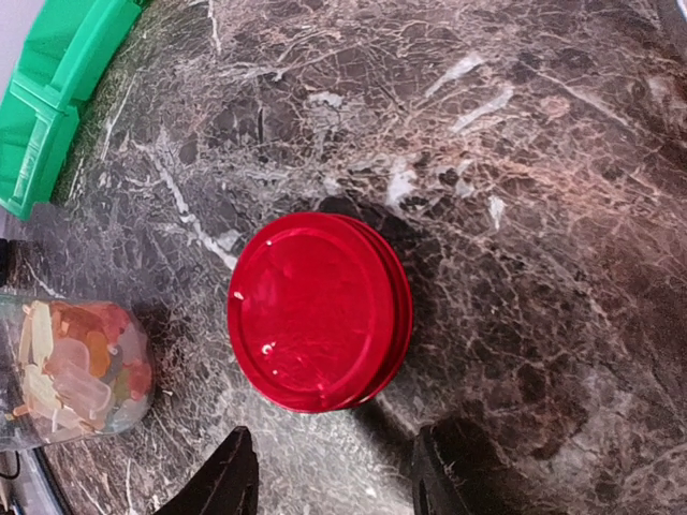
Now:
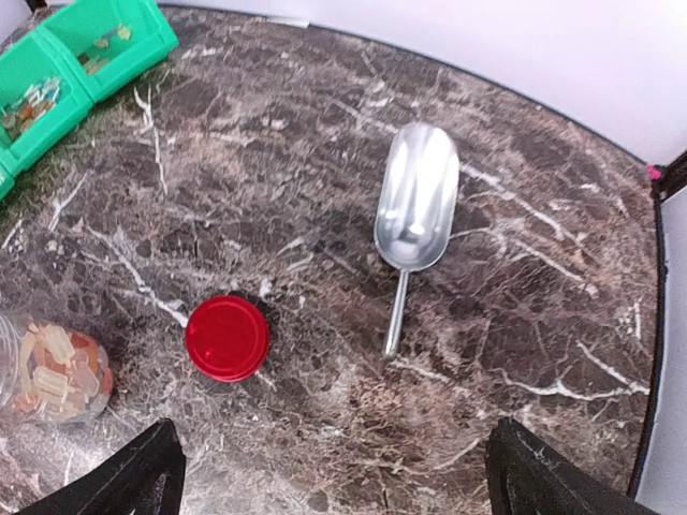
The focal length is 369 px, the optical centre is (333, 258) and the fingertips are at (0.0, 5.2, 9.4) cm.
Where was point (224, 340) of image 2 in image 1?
[300, 319]
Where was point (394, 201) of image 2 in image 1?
out of view
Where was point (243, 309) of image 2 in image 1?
[337, 242]
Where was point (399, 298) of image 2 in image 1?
out of view
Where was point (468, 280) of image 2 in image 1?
out of view
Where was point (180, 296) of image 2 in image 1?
[236, 223]
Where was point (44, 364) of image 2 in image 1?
[31, 363]
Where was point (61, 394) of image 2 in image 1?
[52, 407]
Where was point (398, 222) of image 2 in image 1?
out of view
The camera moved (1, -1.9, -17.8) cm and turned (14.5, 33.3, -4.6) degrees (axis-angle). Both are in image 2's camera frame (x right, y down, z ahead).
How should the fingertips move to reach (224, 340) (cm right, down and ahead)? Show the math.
Same point in image 1: (300, 319)
Lens distortion: small
Corrected for the turn = (300, 319) rotated by (-14.5, -33.3, 4.6) degrees = (9, 444)
Shift in x = 9 - 224 = -215 px
Pixels from centre = 9 - 333 = -324 px
Depth = (focal length * move right - pixels from centre * move ahead) / shift = (369 * 1 - (-324) * (-17.8)) / (-215) = (369 - 5767.2) / (-215) = -5398.2 / (-215) = 25.1 cm
Right of the camera ≈ -7.8 cm
Down from the camera ≈ 5.9 cm
From the fingertips = (right, down, depth) - fingertips = (-7.8, 5.9, 25.1) - (0.0, 5.2, 9.4) = (-7.8, 0.7, 15.7) cm
If I closed now, would that point be between the fingertips? no
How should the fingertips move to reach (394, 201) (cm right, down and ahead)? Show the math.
Same point in image 1: out of view, so can't triangulate
Depth by eye ≈ 26.3 cm
Right of the camera = (x - centre x) * depth / focal length = (394 - 333) * 26.3 / 369 = 4.3 cm
Down from the camera = (y - centre y) * depth / focal length = (201 - 258) * 26.3 / 369 = -4.1 cm
From the fingertips = (right, down, depth) - fingertips = (4.3, -4.1, 26.3) - (0.0, 5.2, 9.4) = (4.3, -9.3, 16.9) cm
If I closed now, would that point be between the fingertips? no
